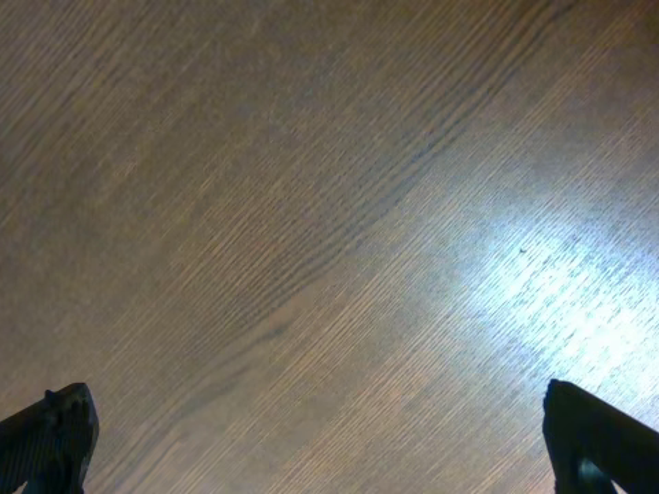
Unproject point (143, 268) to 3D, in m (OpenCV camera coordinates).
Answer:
(-0.114, 0.013, 0.266)

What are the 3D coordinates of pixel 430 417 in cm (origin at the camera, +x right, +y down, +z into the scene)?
(6.8, 11.6, 30.4)

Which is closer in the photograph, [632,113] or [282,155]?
[282,155]

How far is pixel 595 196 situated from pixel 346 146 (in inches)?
6.56

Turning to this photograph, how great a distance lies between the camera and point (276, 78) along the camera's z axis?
0.854ft

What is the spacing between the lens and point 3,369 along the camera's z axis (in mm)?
264

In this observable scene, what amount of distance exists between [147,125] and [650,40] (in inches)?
12.36

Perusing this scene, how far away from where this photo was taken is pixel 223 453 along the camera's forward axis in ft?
0.95

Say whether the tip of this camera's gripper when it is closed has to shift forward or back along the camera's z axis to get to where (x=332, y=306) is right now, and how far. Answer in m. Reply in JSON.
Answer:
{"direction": "forward", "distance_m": 0.190}

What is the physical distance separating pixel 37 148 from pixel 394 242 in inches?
8.65

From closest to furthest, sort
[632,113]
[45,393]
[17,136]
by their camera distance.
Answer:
1. [17,136]
2. [45,393]
3. [632,113]

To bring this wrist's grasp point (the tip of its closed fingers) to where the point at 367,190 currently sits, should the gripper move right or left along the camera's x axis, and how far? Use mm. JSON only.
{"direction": "right", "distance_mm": 28}

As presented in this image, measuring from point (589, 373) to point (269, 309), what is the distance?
225 mm

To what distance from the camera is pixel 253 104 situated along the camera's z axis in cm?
26.1

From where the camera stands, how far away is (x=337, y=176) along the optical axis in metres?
0.27

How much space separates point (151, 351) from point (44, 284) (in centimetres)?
7.6

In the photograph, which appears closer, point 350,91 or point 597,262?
point 350,91

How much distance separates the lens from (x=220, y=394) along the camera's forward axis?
28.4 centimetres

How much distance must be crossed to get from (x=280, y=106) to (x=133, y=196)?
10.3cm

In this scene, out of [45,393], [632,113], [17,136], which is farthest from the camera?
[632,113]

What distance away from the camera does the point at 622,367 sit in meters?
0.32

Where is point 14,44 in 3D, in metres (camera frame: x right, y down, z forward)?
(-0.177, -0.114, 0.240)

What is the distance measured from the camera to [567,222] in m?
0.30

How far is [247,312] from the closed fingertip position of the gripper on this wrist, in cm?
18.9

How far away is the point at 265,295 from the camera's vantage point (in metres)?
0.28

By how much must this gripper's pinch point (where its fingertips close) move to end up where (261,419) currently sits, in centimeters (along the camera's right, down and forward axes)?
(-4.0, 7.8, 19.5)

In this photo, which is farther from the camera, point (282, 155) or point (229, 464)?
point (229, 464)
